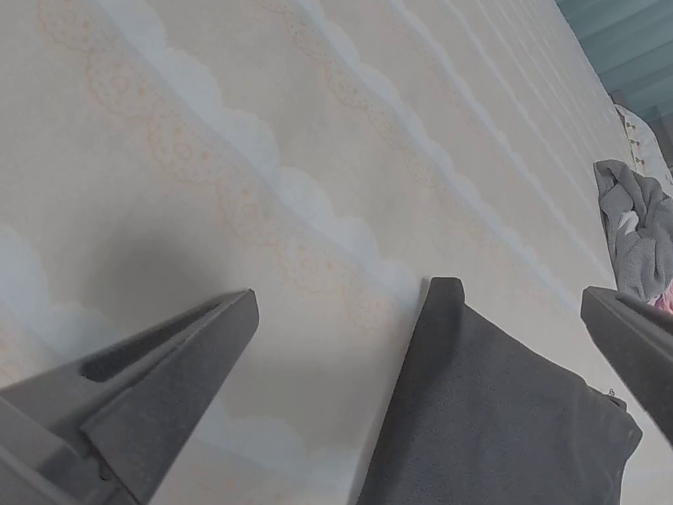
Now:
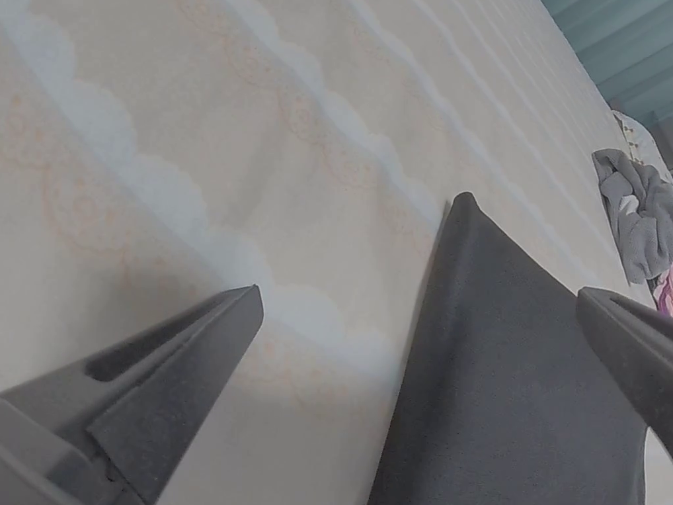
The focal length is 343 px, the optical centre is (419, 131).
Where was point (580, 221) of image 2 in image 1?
[577, 250]
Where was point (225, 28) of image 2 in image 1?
[155, 107]
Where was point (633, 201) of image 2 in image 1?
[632, 218]
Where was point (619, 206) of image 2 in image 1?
[618, 223]
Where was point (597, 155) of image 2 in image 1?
[598, 166]
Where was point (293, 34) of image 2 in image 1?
[245, 98]
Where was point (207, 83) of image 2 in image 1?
[132, 193]
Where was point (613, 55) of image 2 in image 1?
[618, 44]
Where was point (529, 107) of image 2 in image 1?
[531, 126]
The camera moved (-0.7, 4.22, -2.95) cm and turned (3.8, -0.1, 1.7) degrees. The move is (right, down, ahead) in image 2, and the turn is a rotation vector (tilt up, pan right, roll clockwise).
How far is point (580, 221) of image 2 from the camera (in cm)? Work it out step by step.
Same point in image 1: (577, 250)
Lens distortion: too large to triangulate
Depth by eye ~ 35.1 cm
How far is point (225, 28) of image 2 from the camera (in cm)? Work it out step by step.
Same point in image 1: (155, 107)
Lens distortion: too large to triangulate
Depth by eye ~ 12.2 cm
